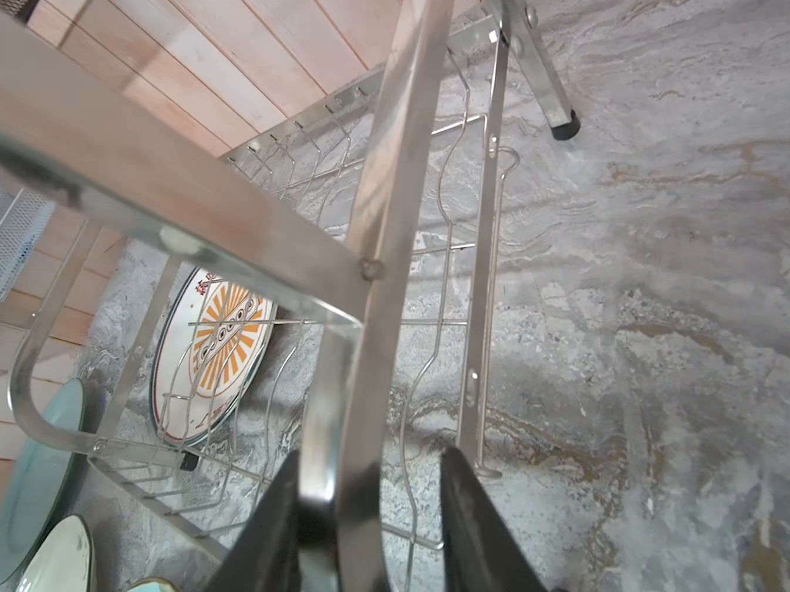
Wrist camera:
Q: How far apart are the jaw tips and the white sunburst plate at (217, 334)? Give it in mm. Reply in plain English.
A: Something like 349 millimeters.
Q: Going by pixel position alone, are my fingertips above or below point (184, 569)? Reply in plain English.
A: The fingertips appear above point (184, 569) in the camera image.
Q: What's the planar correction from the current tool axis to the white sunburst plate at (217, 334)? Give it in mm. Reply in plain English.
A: The gripper should go 165 millimeters left and 166 millimeters down.
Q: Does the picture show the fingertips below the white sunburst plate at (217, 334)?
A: Yes.
